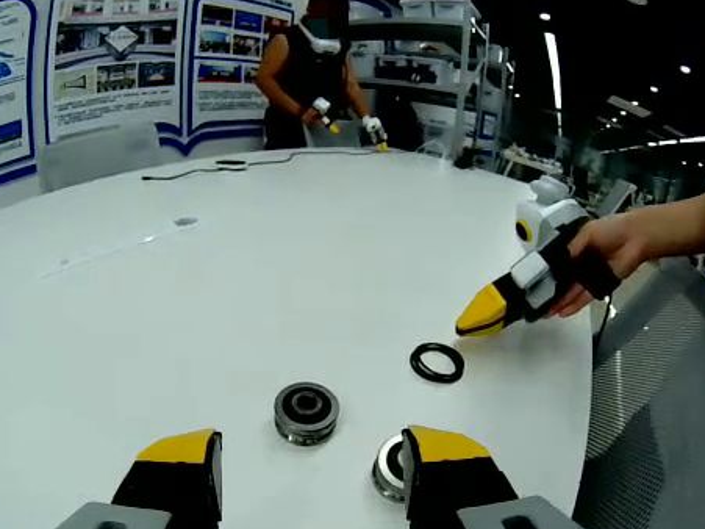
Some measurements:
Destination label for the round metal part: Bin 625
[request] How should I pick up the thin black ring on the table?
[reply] Grip it gently by its rim so that it doesn't get bent or slip away.
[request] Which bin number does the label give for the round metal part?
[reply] The label says it goes in Bin 625.
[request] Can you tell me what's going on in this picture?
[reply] Yellow-tipped grippers are held over a white table with a black ring and round metal parts on it, while someone in the background also holds gripper devices.
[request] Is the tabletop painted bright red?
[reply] No, the tabletop is white.
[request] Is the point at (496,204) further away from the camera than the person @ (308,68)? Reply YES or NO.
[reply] NO
